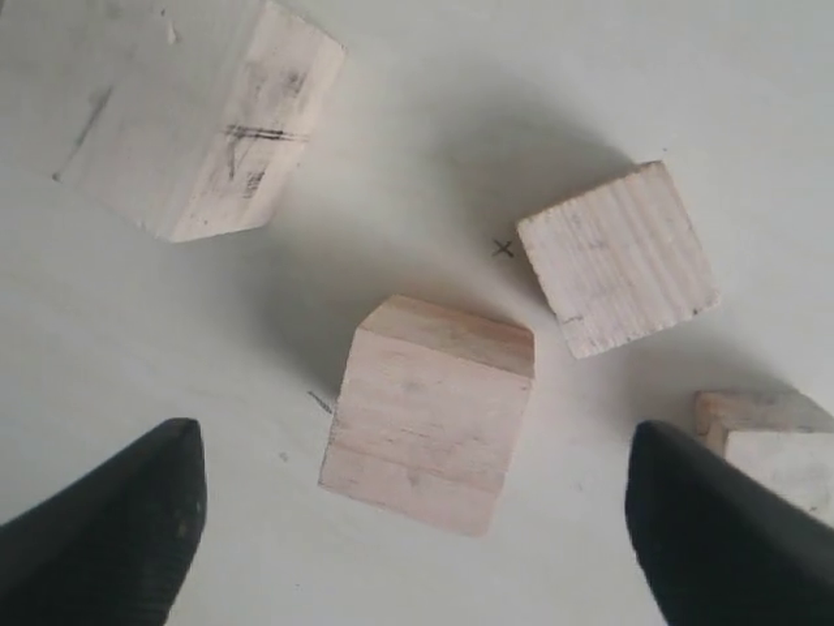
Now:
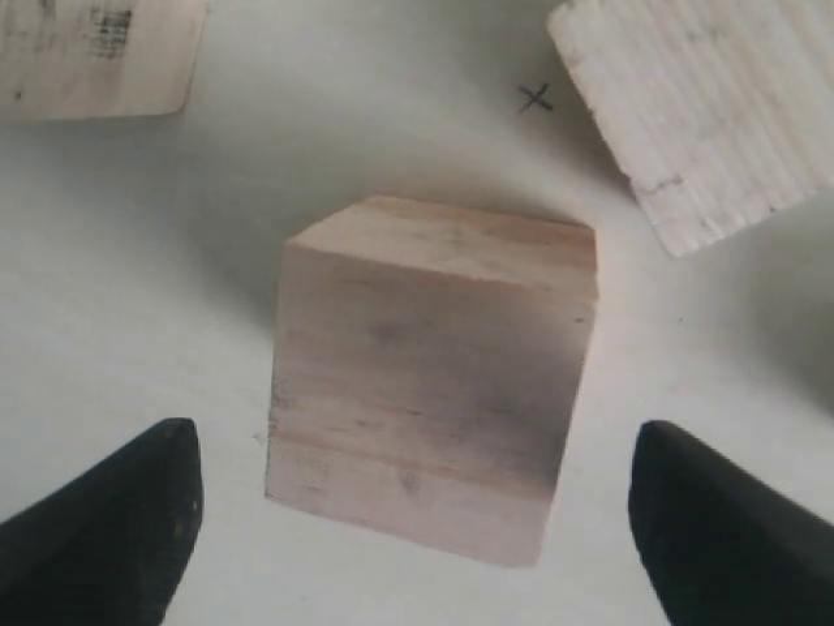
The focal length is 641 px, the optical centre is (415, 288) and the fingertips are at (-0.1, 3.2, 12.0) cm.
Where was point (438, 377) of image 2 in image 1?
[438, 415]
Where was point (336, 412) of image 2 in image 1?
[374, 432]
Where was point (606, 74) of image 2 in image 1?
[545, 257]
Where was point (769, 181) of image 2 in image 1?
[627, 324]
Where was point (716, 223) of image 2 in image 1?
[599, 343]
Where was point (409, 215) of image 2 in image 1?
[420, 314]
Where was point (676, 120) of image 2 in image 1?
[581, 286]
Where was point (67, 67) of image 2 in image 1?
[229, 205]
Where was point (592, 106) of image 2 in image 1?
[537, 272]
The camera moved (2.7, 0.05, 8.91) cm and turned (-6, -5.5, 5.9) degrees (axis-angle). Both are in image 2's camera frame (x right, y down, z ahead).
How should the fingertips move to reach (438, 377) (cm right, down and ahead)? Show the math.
Same point in image 1: (438, 415)
Lens distortion: small
With the camera's turn undone = (438, 415) rotated by (6, 5.5, -5.9) degrees = (509, 341)
Disparity in x = 509 - 438 = 71 px
Pixels from centre = 509 - 415 = 94 px
Depth = (focal length * move right - pixels from centre * move ahead) / disparity = (641 * 2.7 - 94 * 8.91) / 71 = (1730.7 - 837.54) / 71 = 893.16 / 71 = 12.6 cm
Right of the camera = (x - centre x) * depth / focal length = (438 - 415) * 12.6 / 641 = 0.5 cm
Down from the camera = (y - centre y) * depth / focal length = (377 - 288) * 12.6 / 641 = 1.7 cm
From the fingertips = (right, down, depth) - fingertips = (0.5, 1.7, 12.6) - (-0.1, 3.2, 12.0) = (0.6, -1.5, 0.6) cm
Is that point where the fingertips would close? maybe
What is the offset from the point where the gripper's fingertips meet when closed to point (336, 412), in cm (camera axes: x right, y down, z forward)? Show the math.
Same point in image 1: (374, 432)
Lens distortion: small
With the camera's turn undone = (374, 432) rotated by (6, 5.5, -5.9) degrees = (447, 363)
Disparity in x = 447 - 336 = 111 px
Pixels from centre = 447 - 415 = 32 px
Depth = (focal length * move right - pixels from centre * move ahead) / disparity = (641 * 2.7 - 32 * 8.91) / 111 = (1730.7 - 285.12) / 111 = 1445.58 / 111 = 13.0 cm
Right of the camera = (x - centre x) * depth / focal length = (336 - 415) * 13.0 / 641 = -1.6 cm
Down from the camera = (y - centre y) * depth / focal length = (412 - 288) * 13.0 / 641 = 2.5 cm
From the fingertips = (right, down, depth) - fingertips = (-1.6, 2.5, 13.0) - (-0.1, 3.2, 12.0) = (-1.5, -0.7, 1.0) cm
Is that point where the fingertips would close? maybe
